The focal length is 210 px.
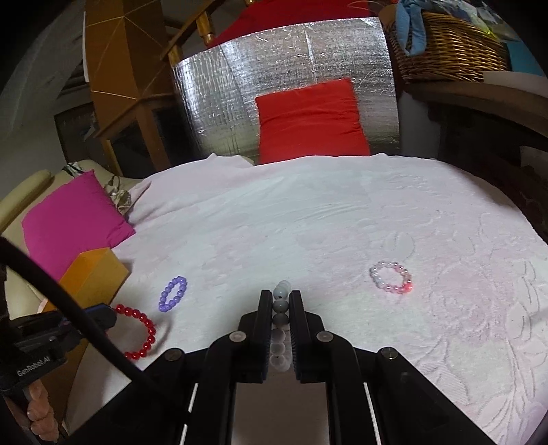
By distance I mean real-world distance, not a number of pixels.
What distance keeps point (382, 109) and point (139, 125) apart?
109.3 centimetres

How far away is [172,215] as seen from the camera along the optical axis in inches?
20.59

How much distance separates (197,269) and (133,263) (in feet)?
0.622

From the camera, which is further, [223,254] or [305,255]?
[223,254]

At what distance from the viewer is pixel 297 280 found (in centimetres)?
23.6

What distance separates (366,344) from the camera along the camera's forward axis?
6.19 inches

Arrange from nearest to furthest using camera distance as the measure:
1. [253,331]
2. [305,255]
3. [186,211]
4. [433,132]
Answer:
[253,331] → [305,255] → [186,211] → [433,132]

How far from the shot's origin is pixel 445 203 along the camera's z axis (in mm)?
287

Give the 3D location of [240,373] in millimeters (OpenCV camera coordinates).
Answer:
(-14, 50, 68)

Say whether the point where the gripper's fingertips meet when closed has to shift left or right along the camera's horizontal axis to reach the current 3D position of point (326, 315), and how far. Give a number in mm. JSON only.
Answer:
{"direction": "right", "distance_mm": 46}

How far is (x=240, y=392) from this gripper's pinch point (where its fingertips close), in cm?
10.0

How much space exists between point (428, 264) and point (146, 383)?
0.894 feet

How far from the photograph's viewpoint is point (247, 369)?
6.8cm

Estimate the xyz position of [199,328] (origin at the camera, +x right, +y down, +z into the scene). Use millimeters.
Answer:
(-87, 97, 211)

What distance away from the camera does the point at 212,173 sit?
58.6cm

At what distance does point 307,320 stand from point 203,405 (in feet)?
0.206

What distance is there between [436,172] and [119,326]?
0.711 m

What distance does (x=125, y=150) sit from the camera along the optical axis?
0.815 metres

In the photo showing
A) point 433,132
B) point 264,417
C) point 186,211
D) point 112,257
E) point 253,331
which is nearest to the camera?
point 253,331

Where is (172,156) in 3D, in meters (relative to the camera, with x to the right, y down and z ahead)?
(-0.514, -0.415, 0.885)

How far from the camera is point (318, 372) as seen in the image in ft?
0.221

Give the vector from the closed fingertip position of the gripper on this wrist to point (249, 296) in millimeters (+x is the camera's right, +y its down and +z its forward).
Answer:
(-33, 27, 104)

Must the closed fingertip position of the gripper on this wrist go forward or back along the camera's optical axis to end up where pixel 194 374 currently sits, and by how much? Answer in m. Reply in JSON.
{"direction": "back", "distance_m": 0.066}

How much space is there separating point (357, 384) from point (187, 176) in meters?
0.682

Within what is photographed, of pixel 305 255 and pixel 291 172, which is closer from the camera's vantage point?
pixel 305 255

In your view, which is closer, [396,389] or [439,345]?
[396,389]

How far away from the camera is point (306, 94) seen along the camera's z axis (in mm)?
689
